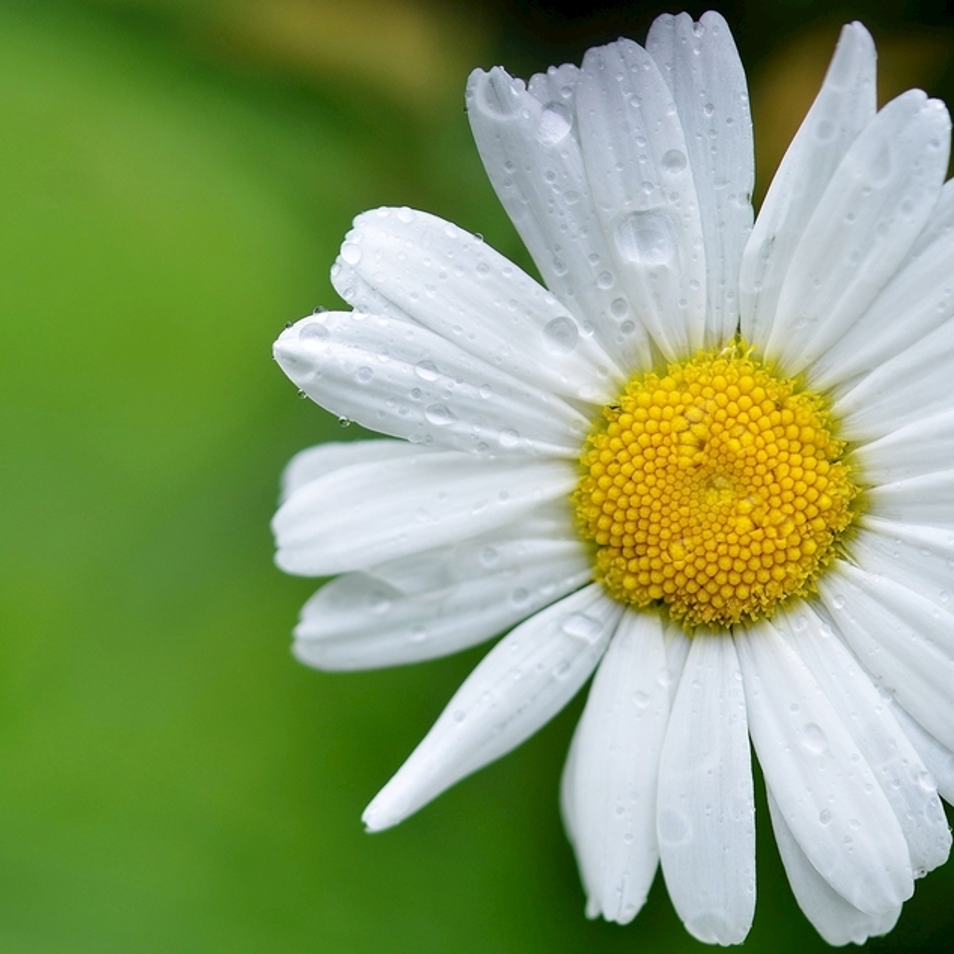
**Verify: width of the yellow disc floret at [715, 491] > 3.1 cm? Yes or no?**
No.

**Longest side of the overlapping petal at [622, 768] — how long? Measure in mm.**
17 mm.

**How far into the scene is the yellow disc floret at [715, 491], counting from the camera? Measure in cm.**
8.0 cm.

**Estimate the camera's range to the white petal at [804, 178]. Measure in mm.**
75 mm.

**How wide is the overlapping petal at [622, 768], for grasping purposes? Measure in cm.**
0.5 cm.

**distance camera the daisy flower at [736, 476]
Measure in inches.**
3.1 in.

